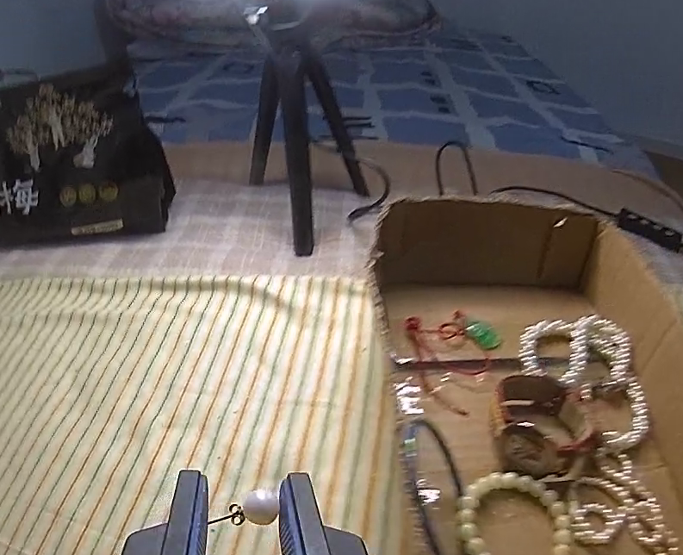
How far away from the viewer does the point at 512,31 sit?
1.502 metres

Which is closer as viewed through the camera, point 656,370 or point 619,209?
point 656,370

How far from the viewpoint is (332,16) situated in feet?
3.448

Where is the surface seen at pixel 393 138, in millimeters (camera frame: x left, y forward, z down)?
(-68, 644, -172)

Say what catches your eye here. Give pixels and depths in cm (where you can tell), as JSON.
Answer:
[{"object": "bead bracelet", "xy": [515, 537]}, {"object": "watch", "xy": [532, 429], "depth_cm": 23.4}, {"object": "green pendant", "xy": [485, 336], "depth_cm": 31.6}]

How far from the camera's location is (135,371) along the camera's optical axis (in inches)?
11.75

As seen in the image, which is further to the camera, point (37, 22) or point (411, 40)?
point (411, 40)

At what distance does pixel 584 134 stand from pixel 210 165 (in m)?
0.550

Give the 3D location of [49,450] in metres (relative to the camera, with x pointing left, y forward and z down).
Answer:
(0.158, 0.246, 0.093)

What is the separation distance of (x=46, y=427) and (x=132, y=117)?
9.72 inches

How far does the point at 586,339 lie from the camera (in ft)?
1.021

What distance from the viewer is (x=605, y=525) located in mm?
214

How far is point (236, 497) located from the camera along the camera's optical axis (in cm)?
23.3

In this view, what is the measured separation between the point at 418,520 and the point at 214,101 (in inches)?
28.70

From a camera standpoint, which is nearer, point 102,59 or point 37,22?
point 37,22

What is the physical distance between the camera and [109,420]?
267 millimetres

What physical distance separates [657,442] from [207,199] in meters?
0.412

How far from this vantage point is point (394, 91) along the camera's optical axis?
2.751 ft
